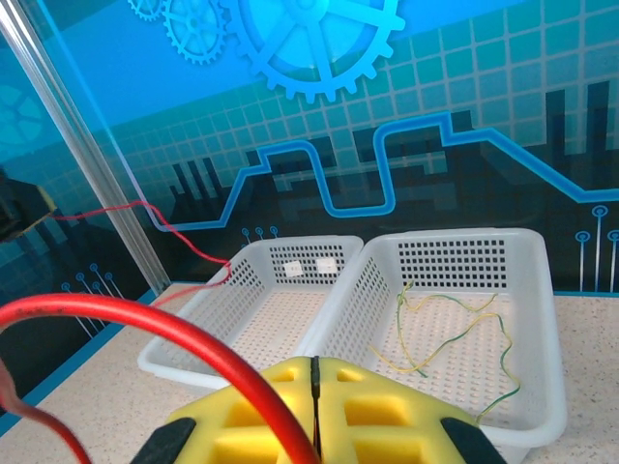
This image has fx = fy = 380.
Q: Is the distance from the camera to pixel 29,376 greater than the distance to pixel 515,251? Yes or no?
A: yes
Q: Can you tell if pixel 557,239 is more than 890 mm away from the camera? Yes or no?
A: no
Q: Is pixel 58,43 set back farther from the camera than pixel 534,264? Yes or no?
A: yes
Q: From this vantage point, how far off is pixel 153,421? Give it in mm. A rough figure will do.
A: about 576 mm
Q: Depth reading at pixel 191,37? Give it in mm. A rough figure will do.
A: about 633 mm
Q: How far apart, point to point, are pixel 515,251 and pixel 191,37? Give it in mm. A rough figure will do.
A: about 622 mm
